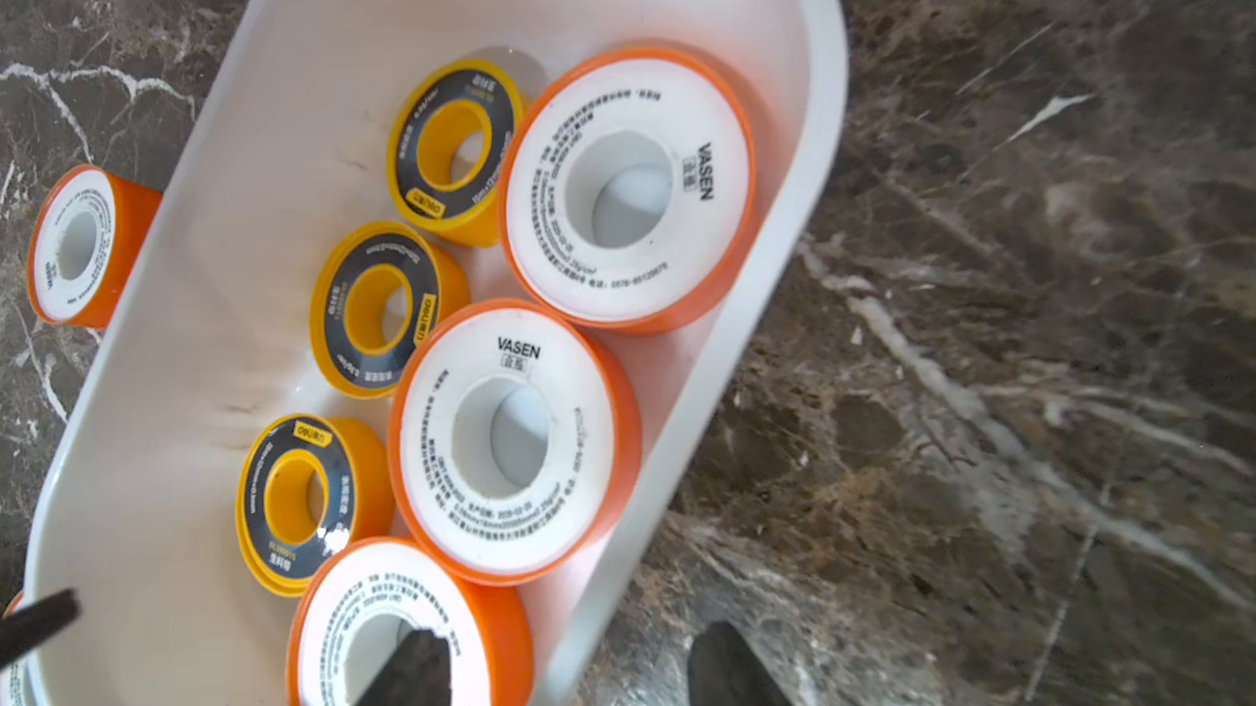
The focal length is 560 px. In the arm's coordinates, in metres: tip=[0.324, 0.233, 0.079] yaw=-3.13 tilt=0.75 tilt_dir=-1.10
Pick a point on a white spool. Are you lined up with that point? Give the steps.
White spool: pixel (342, 619)
Spot straight below the gripper: (576, 651)
Offset right in the picture ~ -0.093 m
Offset up in the picture ~ -0.014 m (as if seen from straight overhead; perspective puts the point's pixel above the landing spot)
Picture right, in the arm's axes = (cos(yaw), sin(yaw)) = (cos(-3.13), sin(-3.13)) = (-1.000, -0.012)
Picture up, in the arm's axes = (-sin(yaw), cos(yaw)) = (0.012, -1.000)
Move = offset right * picture right + offset up * picture up = -0.093 * (-1.000, -0.012) + (-0.014) * (0.012, -1.000) = (0.093, 0.015) m
Goal = tip + move = (0.324, 0.233) + (0.093, 0.015) = (0.417, 0.248) m
Distance to move = sqrt(0.093**2 + 0.015**2) = 0.094 m
Lined up (within 0.02 m)? 0.094 >= 0.02, so no
